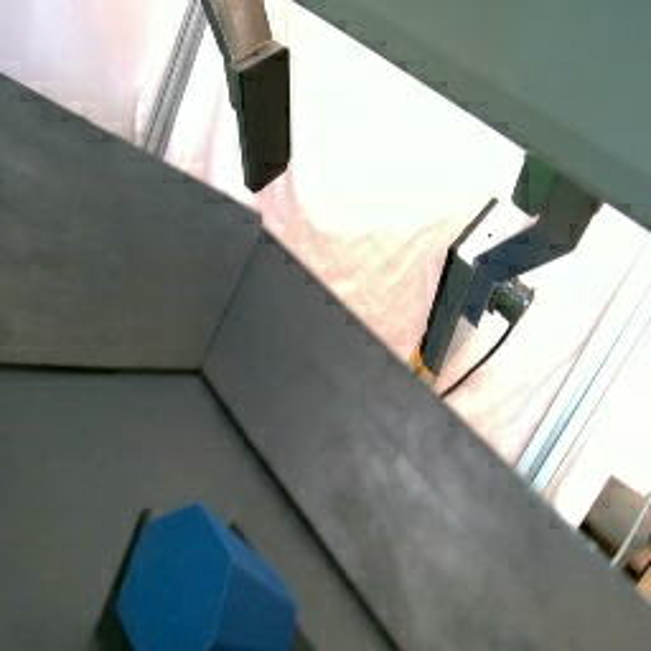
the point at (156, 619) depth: 161 millimetres
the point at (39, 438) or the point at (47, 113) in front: the point at (39, 438)
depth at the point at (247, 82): 132 millimetres
